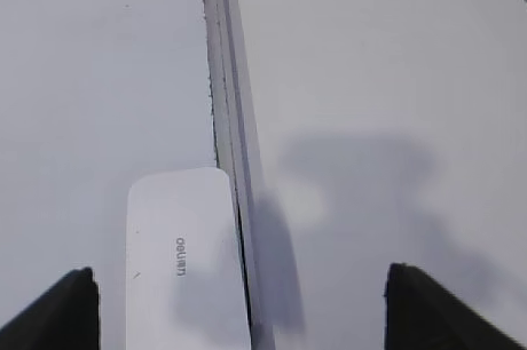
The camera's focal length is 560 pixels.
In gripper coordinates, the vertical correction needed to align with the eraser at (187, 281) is 9.4 cm down.
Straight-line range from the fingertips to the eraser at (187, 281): 17.5 cm.
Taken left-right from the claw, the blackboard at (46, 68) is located 14.5 cm left.
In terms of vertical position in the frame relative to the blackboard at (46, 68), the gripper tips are further down.
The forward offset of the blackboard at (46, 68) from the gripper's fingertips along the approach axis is 34.8 cm.
